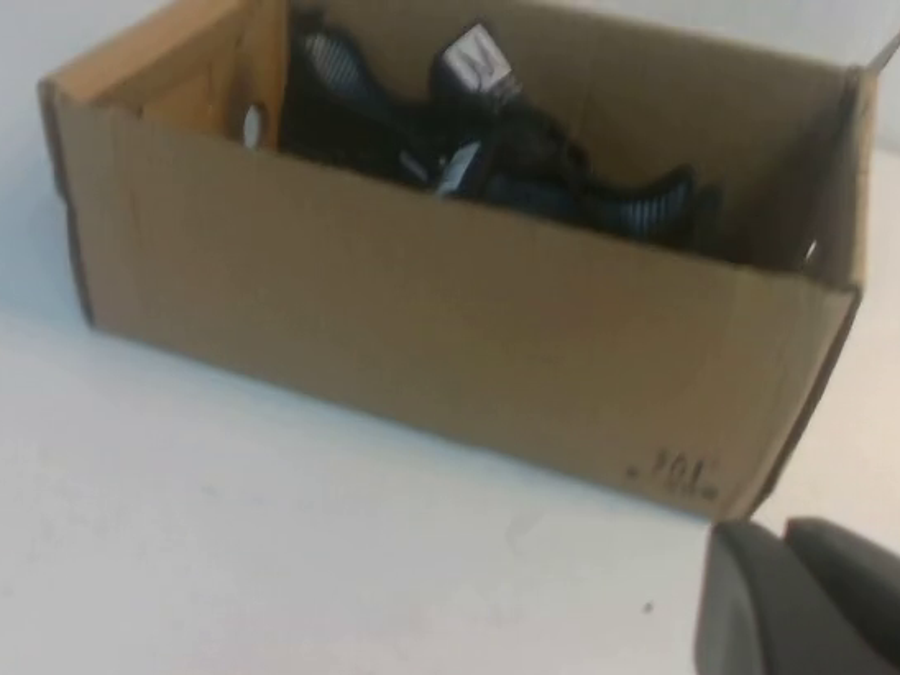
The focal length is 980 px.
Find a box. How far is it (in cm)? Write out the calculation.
Pixel: (651, 373)
Edges: (69, 219), (864, 277)
Size in the image = sqrt((864 - 69)^2 + (277 - 219)^2) = 797 px
Real size ≈ 31.3 cm
Distance from the camera = focal length * real size / size in the image = 980 * 31.3 / 797 = 38.5 cm
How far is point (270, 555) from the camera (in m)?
0.383
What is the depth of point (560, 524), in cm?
39.3
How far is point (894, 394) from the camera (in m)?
0.448
